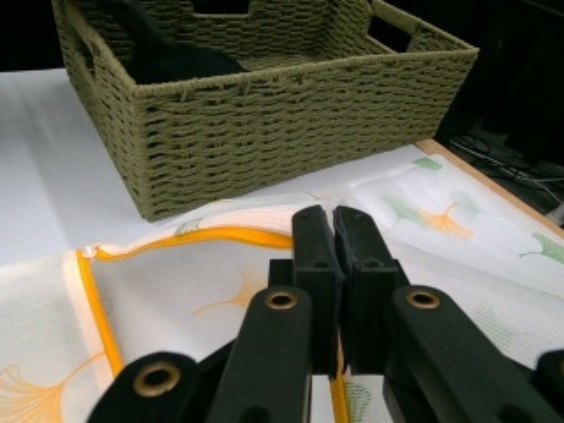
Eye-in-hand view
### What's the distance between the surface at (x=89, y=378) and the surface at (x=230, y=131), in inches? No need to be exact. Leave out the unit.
7

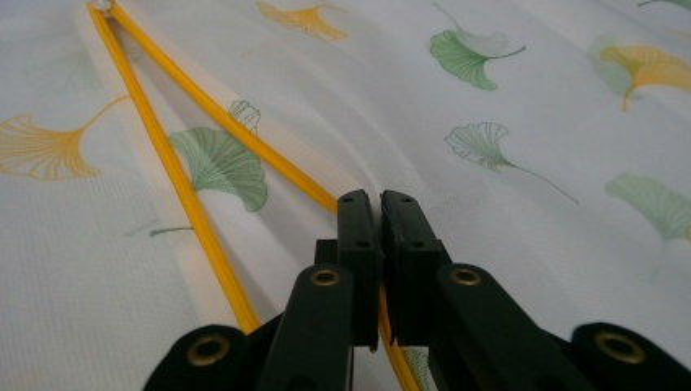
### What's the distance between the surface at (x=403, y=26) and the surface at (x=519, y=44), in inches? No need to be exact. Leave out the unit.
3

